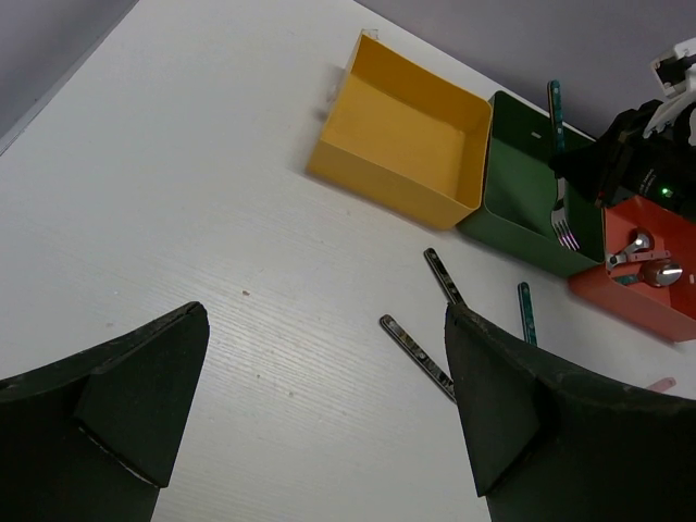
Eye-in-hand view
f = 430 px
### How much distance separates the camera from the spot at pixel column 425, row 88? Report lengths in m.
0.568 meters

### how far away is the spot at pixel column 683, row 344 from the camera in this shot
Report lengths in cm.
60.5 centimeters

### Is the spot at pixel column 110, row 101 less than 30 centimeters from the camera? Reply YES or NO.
NO

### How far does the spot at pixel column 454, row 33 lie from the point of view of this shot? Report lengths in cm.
65.9 centimeters

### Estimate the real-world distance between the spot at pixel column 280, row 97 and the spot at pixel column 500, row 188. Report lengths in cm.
32.1 centimeters

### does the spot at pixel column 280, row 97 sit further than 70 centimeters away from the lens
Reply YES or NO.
NO

